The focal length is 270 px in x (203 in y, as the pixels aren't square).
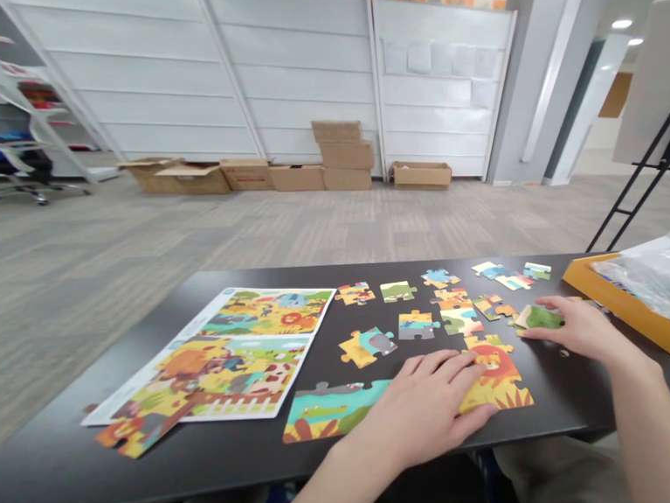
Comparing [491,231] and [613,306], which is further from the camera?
[491,231]

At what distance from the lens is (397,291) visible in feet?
1.518

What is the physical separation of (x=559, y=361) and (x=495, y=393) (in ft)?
0.368

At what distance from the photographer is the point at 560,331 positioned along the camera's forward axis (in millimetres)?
260

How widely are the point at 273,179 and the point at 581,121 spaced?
9.958 ft

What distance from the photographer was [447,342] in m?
0.339

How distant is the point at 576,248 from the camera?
135.5 centimetres

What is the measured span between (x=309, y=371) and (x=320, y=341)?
0.173 ft

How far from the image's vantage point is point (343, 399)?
0.305 metres

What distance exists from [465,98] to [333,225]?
6.588 ft

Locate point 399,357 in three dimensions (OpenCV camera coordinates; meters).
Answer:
(0.079, 0.181, 0.338)

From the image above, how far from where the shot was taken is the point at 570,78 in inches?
71.21

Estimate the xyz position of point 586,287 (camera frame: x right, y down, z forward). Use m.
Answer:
(0.424, 0.082, 0.352)

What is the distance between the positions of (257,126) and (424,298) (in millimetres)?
2963

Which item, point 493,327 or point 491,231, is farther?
point 491,231

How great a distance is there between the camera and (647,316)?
254 mm

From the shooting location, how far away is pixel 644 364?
0.171 meters

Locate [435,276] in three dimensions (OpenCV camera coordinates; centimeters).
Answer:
(18.2, 6.2, 48.3)

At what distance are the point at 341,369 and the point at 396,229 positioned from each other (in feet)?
5.457

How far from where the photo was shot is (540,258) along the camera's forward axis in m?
1.359
